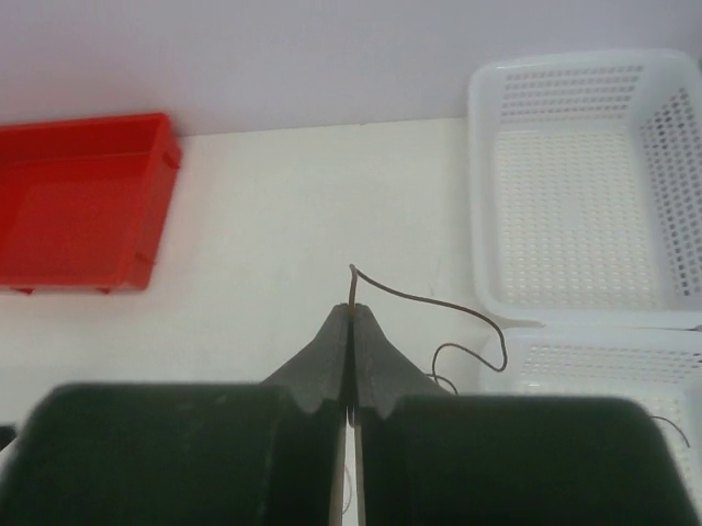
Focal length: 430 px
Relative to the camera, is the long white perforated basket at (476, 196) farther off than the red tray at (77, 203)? No
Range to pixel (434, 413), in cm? Approx. 3.2 centimetres
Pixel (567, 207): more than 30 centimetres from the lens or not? Yes
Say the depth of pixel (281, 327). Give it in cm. Approx. 59.7 centimetres
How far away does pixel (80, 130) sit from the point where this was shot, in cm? Approx. 72.6 centimetres
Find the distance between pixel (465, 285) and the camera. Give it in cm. Approx. 57.9 centimetres
